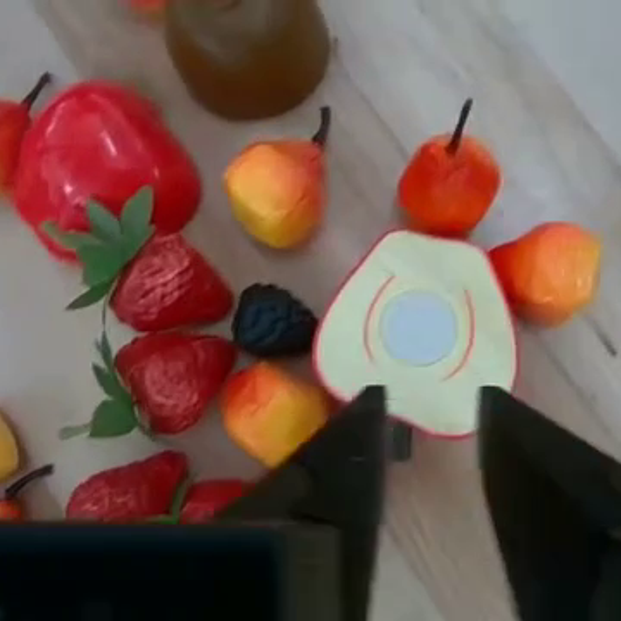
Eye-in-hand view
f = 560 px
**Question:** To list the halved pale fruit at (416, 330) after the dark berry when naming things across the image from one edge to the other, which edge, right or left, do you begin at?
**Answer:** left

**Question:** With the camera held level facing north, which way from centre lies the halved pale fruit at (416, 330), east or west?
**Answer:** east

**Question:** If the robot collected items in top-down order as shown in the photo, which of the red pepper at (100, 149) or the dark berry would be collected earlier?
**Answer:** the red pepper

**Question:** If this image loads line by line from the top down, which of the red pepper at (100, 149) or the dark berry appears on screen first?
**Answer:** the red pepper

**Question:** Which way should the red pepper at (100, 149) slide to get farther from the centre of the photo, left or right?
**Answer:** left

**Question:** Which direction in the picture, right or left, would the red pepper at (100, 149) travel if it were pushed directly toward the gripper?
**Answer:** right

